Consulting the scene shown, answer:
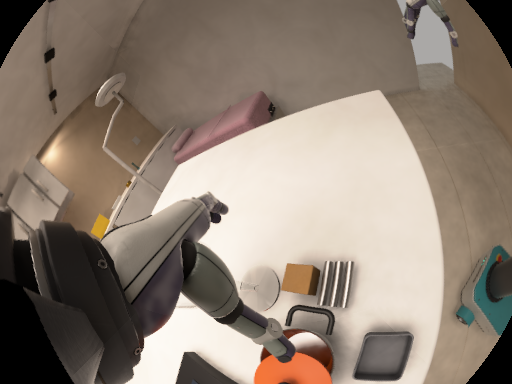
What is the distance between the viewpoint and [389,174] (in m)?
0.292

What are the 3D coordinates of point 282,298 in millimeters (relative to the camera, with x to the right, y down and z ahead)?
(52, 208, 288)

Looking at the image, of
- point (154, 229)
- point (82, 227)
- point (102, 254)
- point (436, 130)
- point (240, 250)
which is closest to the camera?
point (102, 254)

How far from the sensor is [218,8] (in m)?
1.021

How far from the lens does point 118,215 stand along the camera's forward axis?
158.6cm

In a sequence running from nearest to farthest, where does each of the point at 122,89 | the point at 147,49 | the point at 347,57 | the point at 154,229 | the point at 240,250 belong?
the point at 154,229, the point at 240,250, the point at 347,57, the point at 147,49, the point at 122,89

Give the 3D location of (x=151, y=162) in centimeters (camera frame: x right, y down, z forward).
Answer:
(-140.1, -39.5, 198.0)

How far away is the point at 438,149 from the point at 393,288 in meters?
1.413

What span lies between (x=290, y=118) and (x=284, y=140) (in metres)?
0.147

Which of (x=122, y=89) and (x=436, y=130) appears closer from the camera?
(x=436, y=130)

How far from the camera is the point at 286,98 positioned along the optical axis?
189.1 centimetres

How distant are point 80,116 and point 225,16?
2789 mm

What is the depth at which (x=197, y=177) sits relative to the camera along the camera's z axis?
867mm

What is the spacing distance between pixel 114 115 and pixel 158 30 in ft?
4.275

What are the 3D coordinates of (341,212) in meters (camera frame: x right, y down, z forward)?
(0.177, 0.042, 0.322)

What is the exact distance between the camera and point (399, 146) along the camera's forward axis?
0.993 feet

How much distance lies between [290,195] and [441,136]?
61.49 inches

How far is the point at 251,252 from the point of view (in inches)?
15.71

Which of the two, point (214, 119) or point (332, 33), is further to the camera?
point (214, 119)

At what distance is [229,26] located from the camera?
1.214 meters

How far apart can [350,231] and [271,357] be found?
0.262 meters

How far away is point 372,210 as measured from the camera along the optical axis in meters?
0.281

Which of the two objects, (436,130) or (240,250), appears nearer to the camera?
(240,250)
